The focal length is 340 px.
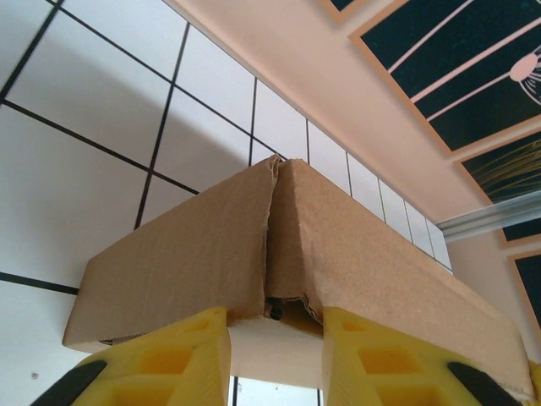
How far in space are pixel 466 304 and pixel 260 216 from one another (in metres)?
0.147

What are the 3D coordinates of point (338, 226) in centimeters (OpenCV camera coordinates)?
(2.3, 0.7, 10.8)

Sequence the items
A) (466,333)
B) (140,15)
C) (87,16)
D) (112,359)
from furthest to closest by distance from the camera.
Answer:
(140,15), (87,16), (466,333), (112,359)

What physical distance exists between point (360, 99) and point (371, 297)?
0.443 meters

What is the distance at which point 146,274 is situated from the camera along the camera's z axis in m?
0.138

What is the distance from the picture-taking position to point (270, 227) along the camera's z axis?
0.319 ft

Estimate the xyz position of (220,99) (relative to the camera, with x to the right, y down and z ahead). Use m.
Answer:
(-0.051, -0.111, 0.352)

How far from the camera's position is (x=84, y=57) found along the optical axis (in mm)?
252

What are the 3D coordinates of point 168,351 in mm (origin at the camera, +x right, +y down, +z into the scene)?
(-22, 31, 71)

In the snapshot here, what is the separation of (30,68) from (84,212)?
4.07 inches

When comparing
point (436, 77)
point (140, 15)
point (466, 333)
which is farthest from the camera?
point (436, 77)

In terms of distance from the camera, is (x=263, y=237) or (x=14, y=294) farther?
(x=14, y=294)

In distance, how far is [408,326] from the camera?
0.125m

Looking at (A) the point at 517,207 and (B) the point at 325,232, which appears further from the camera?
(A) the point at 517,207

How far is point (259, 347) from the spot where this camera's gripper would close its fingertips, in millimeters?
27

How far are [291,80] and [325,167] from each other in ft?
0.431

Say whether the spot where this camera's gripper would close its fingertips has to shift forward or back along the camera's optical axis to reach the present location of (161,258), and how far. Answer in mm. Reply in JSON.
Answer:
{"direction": "forward", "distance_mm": 40}

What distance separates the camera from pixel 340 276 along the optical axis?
0.100 metres

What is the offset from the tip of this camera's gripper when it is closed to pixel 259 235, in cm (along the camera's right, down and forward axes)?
(-0.4, -2.5, 0.2)

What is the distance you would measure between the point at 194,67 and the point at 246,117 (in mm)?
75

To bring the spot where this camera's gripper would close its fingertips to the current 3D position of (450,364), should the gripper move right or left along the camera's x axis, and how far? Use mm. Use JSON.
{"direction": "right", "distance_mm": 33}

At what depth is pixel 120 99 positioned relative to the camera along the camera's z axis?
0.861 feet

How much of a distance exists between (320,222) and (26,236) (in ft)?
0.571

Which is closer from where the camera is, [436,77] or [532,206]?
[436,77]

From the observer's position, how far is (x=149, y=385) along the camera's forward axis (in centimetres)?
5.8

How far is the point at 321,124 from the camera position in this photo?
52.6 centimetres

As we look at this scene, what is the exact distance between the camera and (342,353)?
6.8 cm
